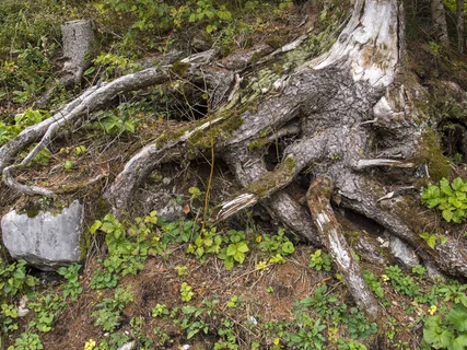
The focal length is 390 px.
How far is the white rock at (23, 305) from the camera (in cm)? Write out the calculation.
Endpoints: (22, 297), (25, 316)
True size ≈ 17.7 cm
Size in the image = √((25 − 22)² + (316 − 297)²) = 19 px
Depth = focal length × true size ÷ size in the image = 390 × 17.7 ÷ 19 = 363.3 cm
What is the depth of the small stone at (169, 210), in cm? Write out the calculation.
Endpoints: (156, 213), (185, 213)
True size ≈ 30.4 cm
Size in the image = 185 − 156 = 29 px
Depth = focal length × true size ÷ size in the image = 390 × 30.4 ÷ 29 = 408.8 cm
